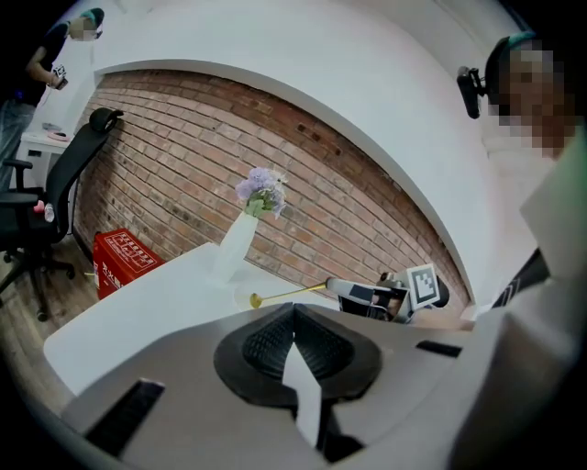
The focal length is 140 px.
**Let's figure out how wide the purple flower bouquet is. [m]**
0.118

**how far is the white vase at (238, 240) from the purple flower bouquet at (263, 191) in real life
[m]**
0.144

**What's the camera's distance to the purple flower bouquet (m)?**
0.292

